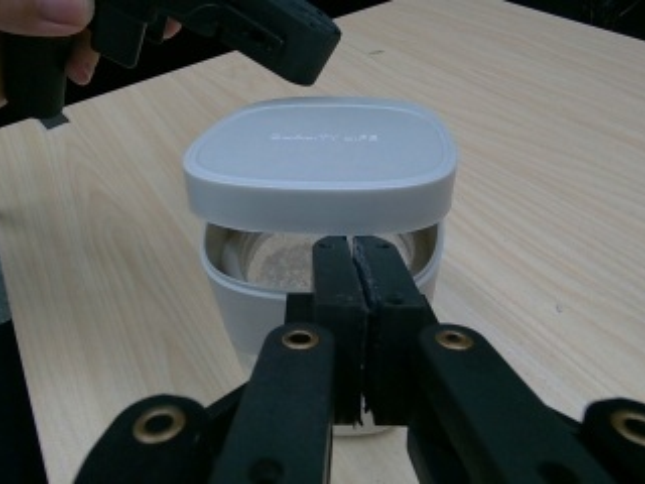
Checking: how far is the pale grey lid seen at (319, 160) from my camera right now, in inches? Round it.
Around 5 inches.
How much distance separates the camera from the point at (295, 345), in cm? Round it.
It's about 7 centimetres away.
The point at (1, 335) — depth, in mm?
I'd say 334 millimetres.
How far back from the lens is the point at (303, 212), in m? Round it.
Close to 0.12 metres.
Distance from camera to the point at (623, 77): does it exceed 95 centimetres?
nope
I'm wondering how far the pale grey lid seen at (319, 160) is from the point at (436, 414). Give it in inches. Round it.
The distance is about 3 inches.
